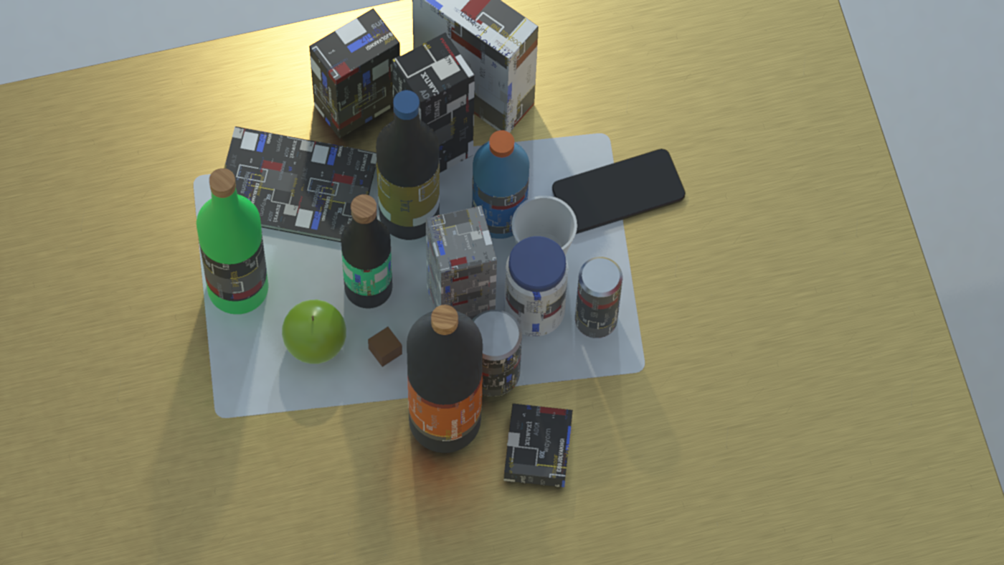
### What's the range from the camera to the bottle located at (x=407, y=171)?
3.77 m

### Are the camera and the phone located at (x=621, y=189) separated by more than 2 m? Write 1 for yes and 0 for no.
1

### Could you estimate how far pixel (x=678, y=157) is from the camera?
3.99 m

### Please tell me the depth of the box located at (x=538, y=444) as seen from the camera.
3.80 m

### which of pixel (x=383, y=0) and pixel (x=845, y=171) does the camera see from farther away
pixel (x=383, y=0)

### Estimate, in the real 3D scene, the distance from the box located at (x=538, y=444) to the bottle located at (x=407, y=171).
0.37 m

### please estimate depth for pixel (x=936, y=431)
3.85 m

